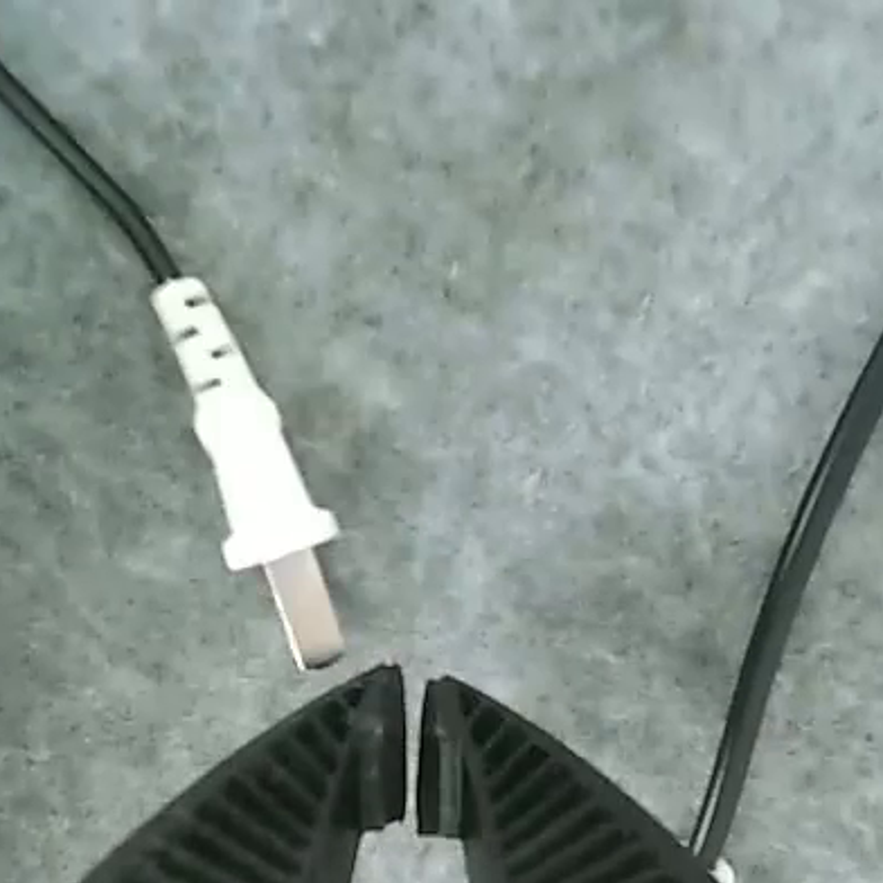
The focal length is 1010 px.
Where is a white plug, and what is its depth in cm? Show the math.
Pixel: (275, 523)
Opposite edges: (213, 301), (315, 665)
Apparent span = √((315 - 213)² + (665 - 301)²) = 378 px
Actual span ≈ 5.4 cm
Distance = focal length × actual span / apparent span = 1010 × 5.4 / 378 = 14.4 cm
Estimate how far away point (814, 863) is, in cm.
16.5
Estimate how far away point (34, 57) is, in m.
0.131
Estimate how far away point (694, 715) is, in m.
0.158
